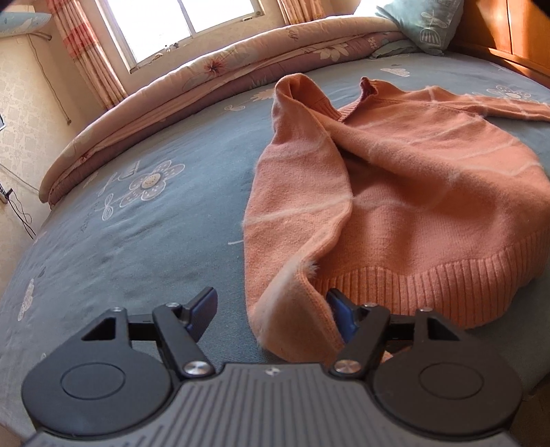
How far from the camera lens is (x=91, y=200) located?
62.2 cm

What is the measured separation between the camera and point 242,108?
0.69 m

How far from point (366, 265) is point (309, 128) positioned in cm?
21.4

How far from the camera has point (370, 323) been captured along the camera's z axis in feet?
0.27

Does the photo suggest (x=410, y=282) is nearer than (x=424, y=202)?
Yes

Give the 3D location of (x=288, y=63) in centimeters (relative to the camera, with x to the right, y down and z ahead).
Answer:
(6.3, -64.7, 83.5)

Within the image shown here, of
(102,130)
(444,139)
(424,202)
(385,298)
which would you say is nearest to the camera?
(385,298)

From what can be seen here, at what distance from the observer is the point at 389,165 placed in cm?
23.3

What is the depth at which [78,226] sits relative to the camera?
0.53m

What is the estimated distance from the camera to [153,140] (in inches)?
31.80

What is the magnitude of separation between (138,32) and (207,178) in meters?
2.55

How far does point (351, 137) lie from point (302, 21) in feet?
7.62

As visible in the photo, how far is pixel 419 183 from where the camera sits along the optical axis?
20.7cm

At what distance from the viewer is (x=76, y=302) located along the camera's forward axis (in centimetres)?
31.8

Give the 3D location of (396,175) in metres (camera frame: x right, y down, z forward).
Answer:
(0.133, -0.060, 0.247)

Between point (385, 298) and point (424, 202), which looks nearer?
point (385, 298)

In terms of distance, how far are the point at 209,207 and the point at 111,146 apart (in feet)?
2.70

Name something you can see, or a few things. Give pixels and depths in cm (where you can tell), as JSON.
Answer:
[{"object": "window", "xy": [165, 24]}, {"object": "blue-grey flowered bed sheet", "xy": [137, 234], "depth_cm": 38.6}, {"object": "wooden headboard", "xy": [508, 31]}, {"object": "orange knit sweater", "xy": [412, 165], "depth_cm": 20.4}]
